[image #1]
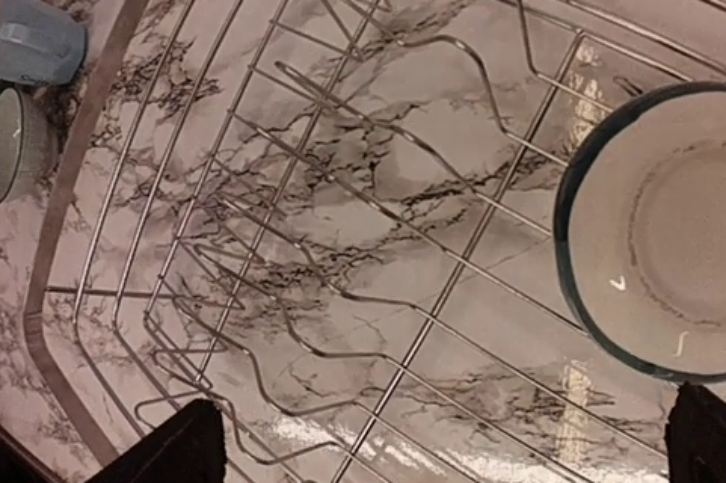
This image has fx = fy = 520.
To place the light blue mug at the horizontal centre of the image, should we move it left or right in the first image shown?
Right
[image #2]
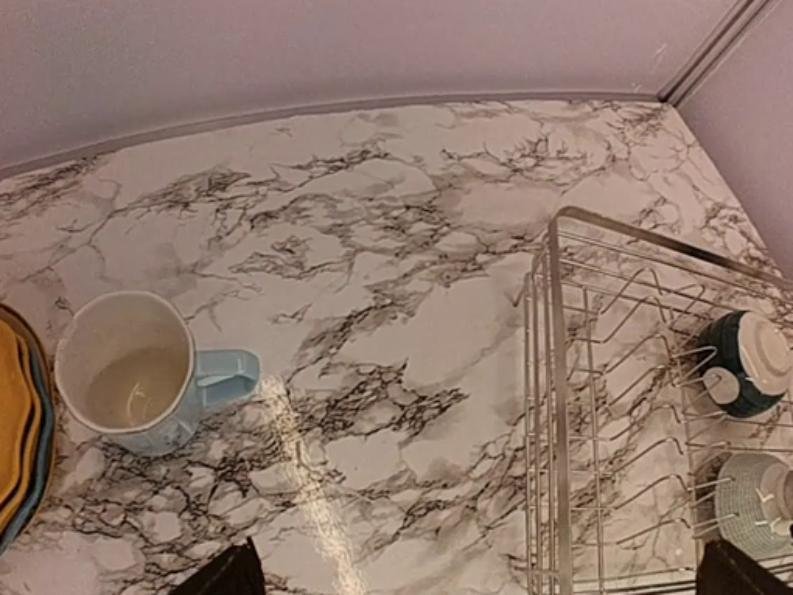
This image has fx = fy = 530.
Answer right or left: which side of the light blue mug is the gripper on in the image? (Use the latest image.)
Right
